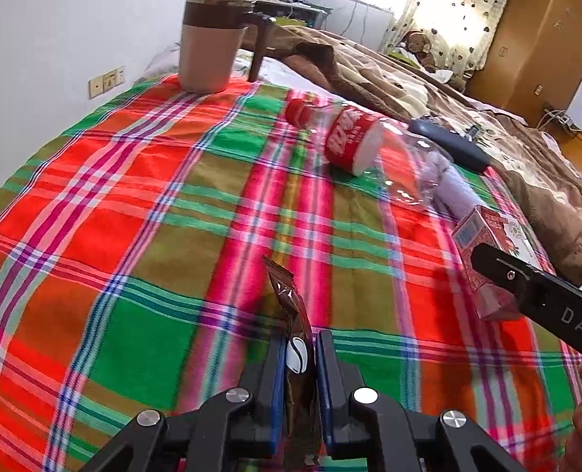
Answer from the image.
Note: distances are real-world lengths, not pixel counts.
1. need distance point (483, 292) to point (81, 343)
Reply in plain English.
Close to 22.1 cm.
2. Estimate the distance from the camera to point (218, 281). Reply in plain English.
The camera is 14.5 cm from point (218, 281).
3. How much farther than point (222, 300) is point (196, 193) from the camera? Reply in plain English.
Estimated 4.9 cm.
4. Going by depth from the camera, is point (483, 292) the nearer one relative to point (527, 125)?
yes
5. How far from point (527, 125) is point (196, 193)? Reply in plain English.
About 223.1 cm.
